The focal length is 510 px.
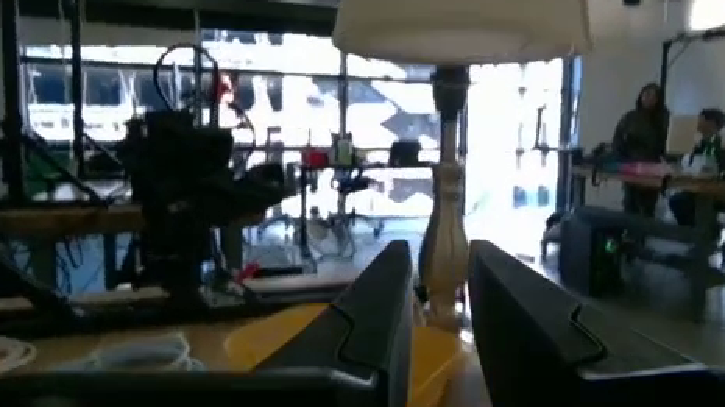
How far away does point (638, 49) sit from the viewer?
4543 mm

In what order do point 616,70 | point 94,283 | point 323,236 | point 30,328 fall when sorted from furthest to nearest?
point 616,70 → point 323,236 → point 94,283 → point 30,328

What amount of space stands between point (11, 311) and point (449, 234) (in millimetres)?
609

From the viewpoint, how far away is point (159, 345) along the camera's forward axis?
629 millimetres

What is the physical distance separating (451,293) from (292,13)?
4321mm

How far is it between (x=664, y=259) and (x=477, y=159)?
1.86 metres

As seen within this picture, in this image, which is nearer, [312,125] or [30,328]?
[30,328]

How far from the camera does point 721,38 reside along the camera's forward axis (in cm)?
447.1

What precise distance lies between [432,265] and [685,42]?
520.9 cm

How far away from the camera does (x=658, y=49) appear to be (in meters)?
4.54

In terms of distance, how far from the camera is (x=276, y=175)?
2.203ft

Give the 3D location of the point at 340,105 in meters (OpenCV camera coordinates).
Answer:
(-0.181, -0.855, 4.421)

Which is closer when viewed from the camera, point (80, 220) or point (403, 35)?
point (403, 35)

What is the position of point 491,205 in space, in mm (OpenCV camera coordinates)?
(1195, 13, 4607)

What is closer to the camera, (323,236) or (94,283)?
(94,283)

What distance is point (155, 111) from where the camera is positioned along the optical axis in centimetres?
64.9

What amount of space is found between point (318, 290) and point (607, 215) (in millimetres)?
2989

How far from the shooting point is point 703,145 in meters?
3.13

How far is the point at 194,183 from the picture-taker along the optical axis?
2.034 feet

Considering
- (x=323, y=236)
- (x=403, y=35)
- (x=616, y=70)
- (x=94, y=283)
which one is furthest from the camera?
(x=616, y=70)

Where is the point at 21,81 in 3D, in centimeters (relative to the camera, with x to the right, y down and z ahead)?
(-109.9, -39.5, 171.0)

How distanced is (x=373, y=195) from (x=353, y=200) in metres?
0.18

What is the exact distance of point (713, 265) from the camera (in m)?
3.10
